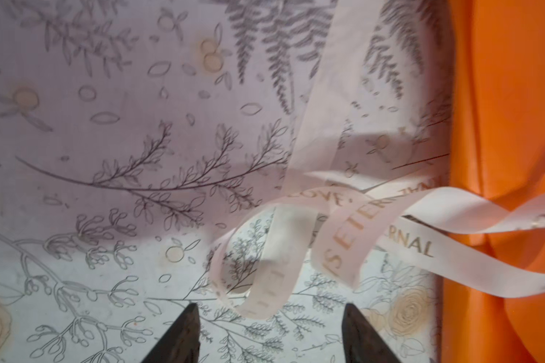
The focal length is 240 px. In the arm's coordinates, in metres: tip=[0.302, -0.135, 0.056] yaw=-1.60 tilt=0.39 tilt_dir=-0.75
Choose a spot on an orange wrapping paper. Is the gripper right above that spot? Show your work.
Orange wrapping paper: pixel (540, 6)
Spot straight below the gripper: (247, 255)
Error right in the picture ≈ 0.129 m
Error up in the picture ≈ 0.119 m
Picture right, in the arm's axes = (cos(yaw), sin(yaw)) = (cos(-1.60), sin(-1.60)) = (-0.029, -1.000)
Picture up, in the arm's axes = (-sin(yaw), cos(yaw)) = (1.000, -0.029)
Move = error right · picture right + error up · picture up = 0.129 · (-0.029, -1.000) + 0.119 · (1.000, -0.029) = (0.115, -0.132) m
Goal = tip + move = (0.302, -0.135) + (0.115, -0.132) = (0.417, -0.267) m
Distance to move = √(0.115² + (-0.132)²) = 0.175 m
Lined up (within 0.02 m)? 0.175 ≥ 0.02, so no
